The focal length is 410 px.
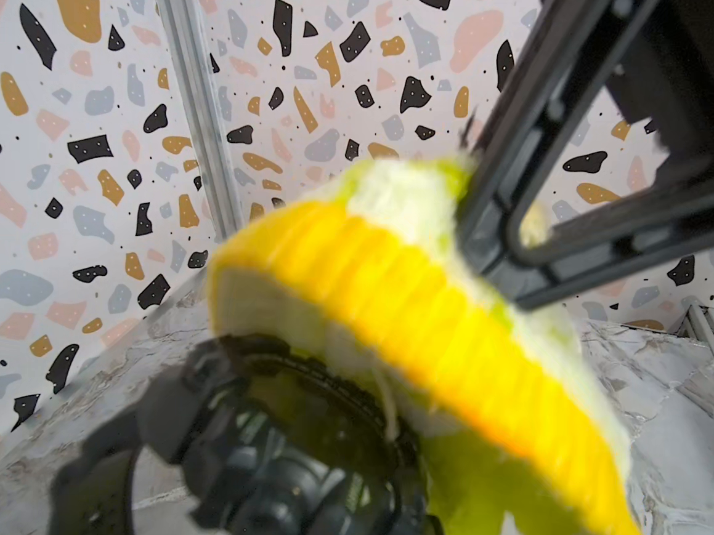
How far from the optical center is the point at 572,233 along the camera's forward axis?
0.238 feet

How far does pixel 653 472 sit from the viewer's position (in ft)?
1.153

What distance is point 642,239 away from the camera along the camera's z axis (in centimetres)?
6.9

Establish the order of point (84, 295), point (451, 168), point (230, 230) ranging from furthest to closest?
1. point (230, 230)
2. point (84, 295)
3. point (451, 168)

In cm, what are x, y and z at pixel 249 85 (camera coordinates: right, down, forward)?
(-14.9, -23.9, 63.1)

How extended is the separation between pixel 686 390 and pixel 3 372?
2.418ft

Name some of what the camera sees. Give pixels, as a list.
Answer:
- black watch (291, 454)

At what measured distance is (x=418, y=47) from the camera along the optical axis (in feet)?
1.764

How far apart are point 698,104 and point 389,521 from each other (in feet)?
0.304

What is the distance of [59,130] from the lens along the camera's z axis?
0.486 metres

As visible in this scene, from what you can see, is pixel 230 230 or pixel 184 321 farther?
pixel 230 230

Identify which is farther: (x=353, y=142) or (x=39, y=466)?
(x=353, y=142)

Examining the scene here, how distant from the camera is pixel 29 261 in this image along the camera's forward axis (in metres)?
0.470

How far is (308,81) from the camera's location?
1.975 feet

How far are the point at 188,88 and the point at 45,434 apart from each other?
442mm

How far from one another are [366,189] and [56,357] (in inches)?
22.54

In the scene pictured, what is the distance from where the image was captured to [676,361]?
464 millimetres

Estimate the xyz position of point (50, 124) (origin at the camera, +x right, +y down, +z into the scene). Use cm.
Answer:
(-32.0, -13.8, 47.8)
